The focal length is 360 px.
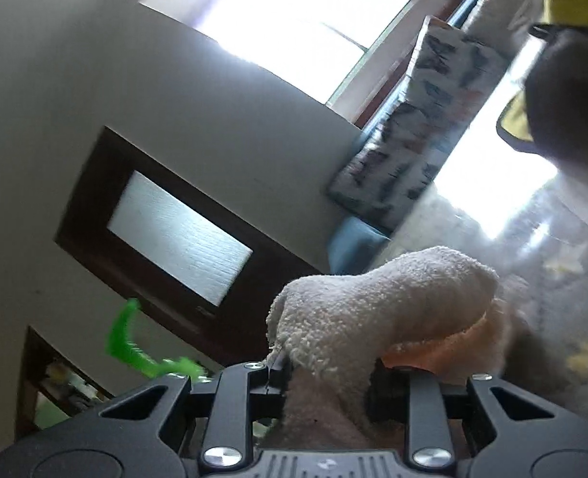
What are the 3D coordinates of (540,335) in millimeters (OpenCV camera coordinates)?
(105, 40, 122)

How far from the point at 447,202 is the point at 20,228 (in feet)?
8.650

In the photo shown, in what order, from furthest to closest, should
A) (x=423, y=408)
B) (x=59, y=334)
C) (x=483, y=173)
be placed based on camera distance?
(x=59, y=334) > (x=483, y=173) > (x=423, y=408)

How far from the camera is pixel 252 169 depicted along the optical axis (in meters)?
1.826

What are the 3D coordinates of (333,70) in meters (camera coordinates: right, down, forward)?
(0.265, -1.232, 2.386)

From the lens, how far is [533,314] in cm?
13.4

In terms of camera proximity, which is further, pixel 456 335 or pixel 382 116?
pixel 382 116

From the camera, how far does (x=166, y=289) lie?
2179 millimetres

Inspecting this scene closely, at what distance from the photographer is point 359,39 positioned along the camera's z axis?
7.594 feet

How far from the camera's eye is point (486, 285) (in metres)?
0.109

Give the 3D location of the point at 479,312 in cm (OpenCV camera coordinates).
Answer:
(6.2, 2.4, 10.6)

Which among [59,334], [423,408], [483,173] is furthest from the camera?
[59,334]

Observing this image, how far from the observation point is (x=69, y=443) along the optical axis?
0.166ft

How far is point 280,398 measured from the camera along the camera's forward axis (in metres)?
0.091

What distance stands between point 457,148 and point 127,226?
221.5 cm

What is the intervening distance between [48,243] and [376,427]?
2.536m

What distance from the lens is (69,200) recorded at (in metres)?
1.919

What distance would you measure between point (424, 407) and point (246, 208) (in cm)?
182.6

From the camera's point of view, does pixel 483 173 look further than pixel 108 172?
No

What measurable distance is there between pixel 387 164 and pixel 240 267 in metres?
1.105

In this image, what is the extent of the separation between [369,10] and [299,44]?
0.599 meters

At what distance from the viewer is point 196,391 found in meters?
0.087

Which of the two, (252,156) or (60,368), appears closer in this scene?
(252,156)
